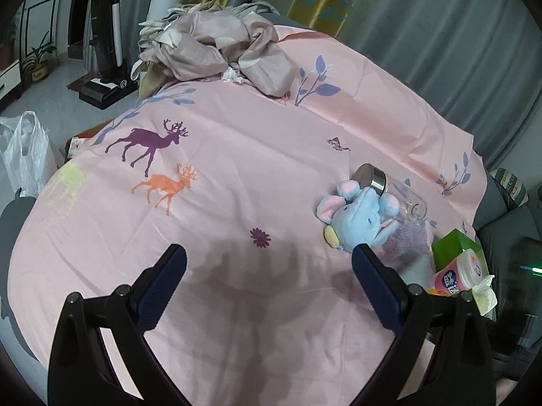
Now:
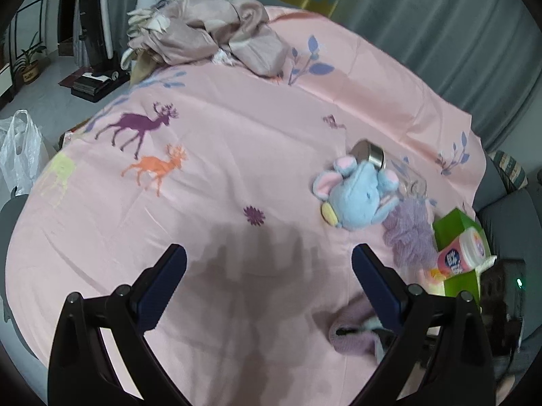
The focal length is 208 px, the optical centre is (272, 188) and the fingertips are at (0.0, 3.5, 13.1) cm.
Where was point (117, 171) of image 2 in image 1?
[126, 187]
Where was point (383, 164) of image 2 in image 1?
[385, 188]
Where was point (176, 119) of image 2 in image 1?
[185, 137]
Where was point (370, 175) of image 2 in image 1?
[372, 200]
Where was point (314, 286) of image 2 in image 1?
[314, 303]
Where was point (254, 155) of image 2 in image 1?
[260, 178]
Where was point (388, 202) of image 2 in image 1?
[388, 226]
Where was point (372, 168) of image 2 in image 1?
[374, 194]
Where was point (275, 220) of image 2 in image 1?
[279, 241]
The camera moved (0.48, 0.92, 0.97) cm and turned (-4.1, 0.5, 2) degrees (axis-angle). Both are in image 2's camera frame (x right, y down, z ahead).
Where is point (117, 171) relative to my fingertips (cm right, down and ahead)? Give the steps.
Match in image 1: (126, 187)
Lens distortion: too large to triangulate
Depth by eye: about 18.2 cm
Right of the camera: about -17.1 cm
Down from the camera: about -1.8 cm
From the fingertips = (right, down, depth) - fingertips = (-17.1, -1.8, 18.2) - (0.0, 3.5, 13.1) = (-17.1, -5.3, 5.1) cm
Would the fingertips close on that exact spot? no
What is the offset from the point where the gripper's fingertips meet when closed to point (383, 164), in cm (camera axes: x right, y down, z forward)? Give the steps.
Match in image 1: (385, 188)
Lens distortion: too large to triangulate
Depth by eye: about 28.3 cm
Right of the camera: about 17.0 cm
Down from the camera: about -3.6 cm
From the fingertips = (right, down, depth) - fingertips = (17.0, -3.6, 28.3) - (0.0, 3.5, 13.1) = (17.0, -7.1, 15.2) cm
Would the fingertips close on that exact spot? no
